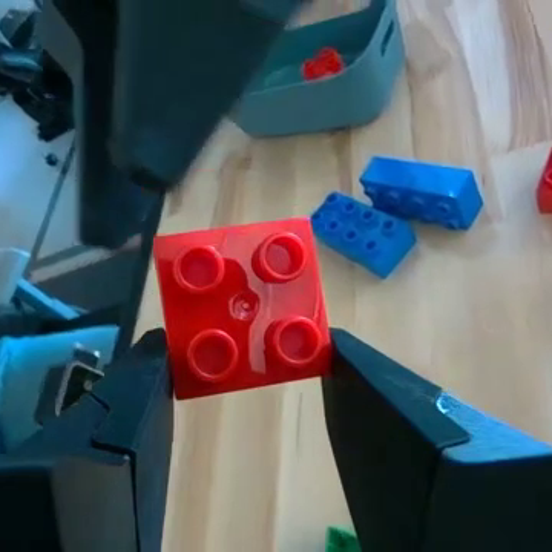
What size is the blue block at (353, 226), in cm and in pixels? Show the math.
True size ≈ 6.3 cm
Opposite edges: (319, 207), (405, 256)
Apparent size = √((405 − 319)² + (256 − 207)²) = 99 px
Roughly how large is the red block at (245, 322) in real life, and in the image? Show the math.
True size ≈ 3.1 cm
Opposite edges: (231, 227), (255, 387)
Apparent size = √((255 − 231)² + (387 − 227)²) = 162 px
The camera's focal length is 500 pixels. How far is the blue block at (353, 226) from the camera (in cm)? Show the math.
Distance = focal length × true size ÷ apparent size = 500 × 6.3 ÷ 99 = 31.8 cm
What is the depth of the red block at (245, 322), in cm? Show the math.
Distance = focal length × true size ÷ apparent size = 500 × 3.1 ÷ 162 = 9.6 cm
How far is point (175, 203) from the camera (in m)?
0.468
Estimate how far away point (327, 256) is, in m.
0.336
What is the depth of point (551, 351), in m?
0.232
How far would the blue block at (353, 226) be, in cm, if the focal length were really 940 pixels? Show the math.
Distance = focal length × true size ÷ apparent size = 940 × 6.3 ÷ 99 = 59.8 cm
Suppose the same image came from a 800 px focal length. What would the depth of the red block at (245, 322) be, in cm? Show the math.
Distance = focal length × true size ÷ apparent size = 800 × 3.1 ÷ 162 = 15.3 cm
